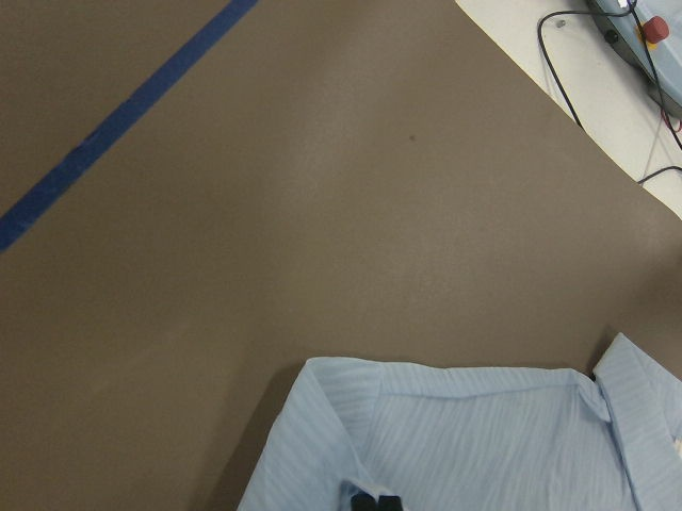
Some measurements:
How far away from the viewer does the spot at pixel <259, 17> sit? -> 273 mm
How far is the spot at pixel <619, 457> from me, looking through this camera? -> 316 mm
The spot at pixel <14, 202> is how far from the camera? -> 201 mm
